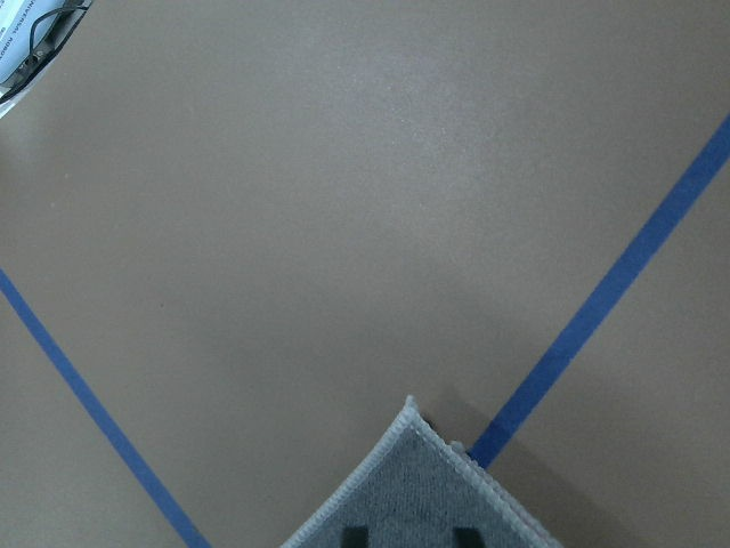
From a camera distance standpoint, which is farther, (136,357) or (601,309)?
(136,357)

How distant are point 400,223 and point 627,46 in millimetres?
130

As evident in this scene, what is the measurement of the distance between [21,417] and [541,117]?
0.35 metres

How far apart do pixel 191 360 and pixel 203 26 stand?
8.40 inches

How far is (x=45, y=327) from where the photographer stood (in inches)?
13.39

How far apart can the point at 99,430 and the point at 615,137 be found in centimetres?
31.4

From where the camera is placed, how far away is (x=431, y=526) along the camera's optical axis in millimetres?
223

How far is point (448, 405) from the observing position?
0.769 ft

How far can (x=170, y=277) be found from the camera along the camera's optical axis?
309 millimetres

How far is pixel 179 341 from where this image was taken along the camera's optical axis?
0.974 ft

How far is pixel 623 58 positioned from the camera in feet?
0.78

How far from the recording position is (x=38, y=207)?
366mm

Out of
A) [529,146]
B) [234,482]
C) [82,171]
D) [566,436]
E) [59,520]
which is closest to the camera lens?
[566,436]

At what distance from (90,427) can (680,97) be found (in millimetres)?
350

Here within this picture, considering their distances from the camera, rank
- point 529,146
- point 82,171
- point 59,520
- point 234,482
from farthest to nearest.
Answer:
point 82,171 → point 59,520 → point 234,482 → point 529,146

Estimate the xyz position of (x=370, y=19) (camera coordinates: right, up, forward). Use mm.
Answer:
(3, 140, 292)

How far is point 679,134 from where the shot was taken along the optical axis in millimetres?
222

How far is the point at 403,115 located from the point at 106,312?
0.699ft

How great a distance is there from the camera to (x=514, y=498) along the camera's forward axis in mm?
217

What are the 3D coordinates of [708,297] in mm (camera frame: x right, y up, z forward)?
(135, -10, 206)

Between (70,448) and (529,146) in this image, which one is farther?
(70,448)

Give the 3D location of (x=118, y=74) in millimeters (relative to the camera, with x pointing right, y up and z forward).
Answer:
(-171, 136, 363)

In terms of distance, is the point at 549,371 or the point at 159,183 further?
the point at 159,183
